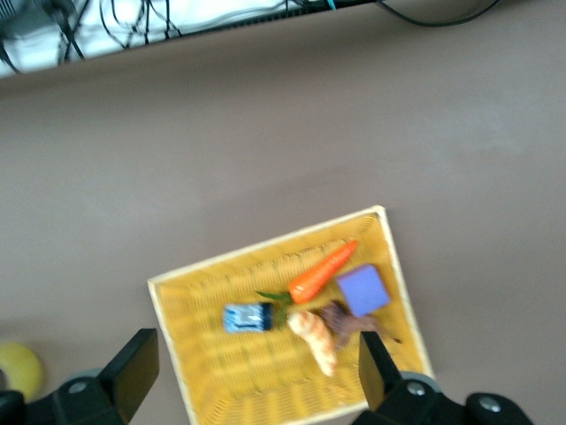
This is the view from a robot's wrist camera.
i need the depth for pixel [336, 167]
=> Around 60.6cm.
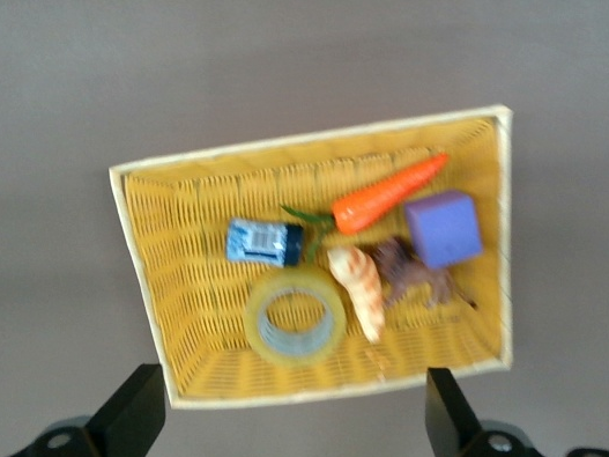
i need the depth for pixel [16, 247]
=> Around 52.2cm.
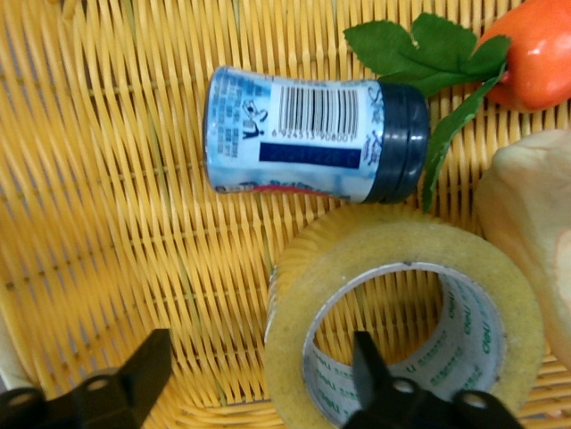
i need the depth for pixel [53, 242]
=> Around 14.5cm.
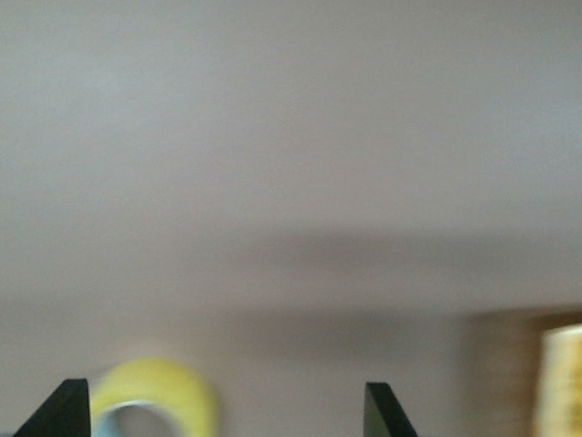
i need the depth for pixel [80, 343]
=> Around 39.5cm.
